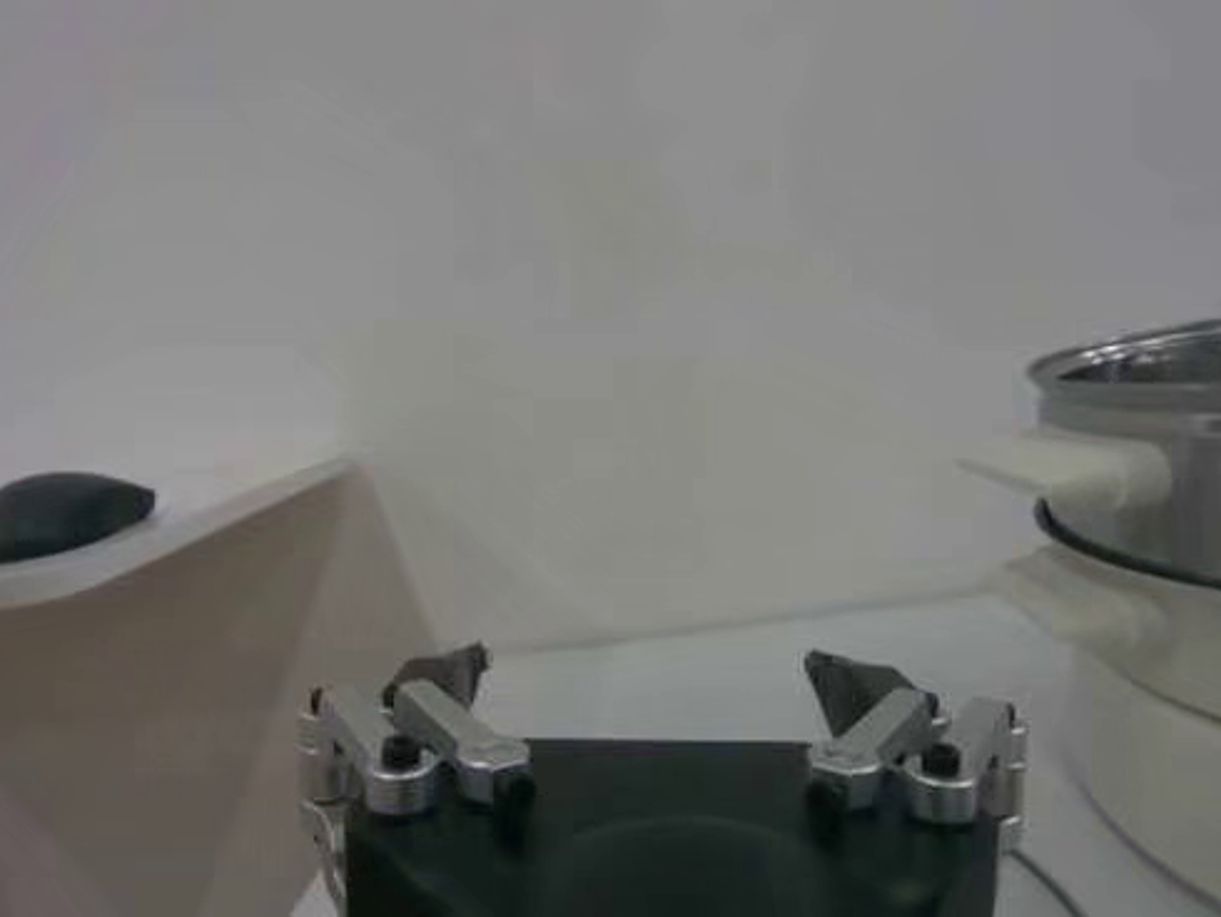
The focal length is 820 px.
What is the longest dimension of the handle at (x=1092, y=472)? (in cm) 7.7
Determine the distance from the black mouse at (x=61, y=512) to the handle at (x=1092, y=472). (in cm) 52.2
What's the distance to the black mouse at (x=61, y=512) from the camera position? (in cm) 46.2
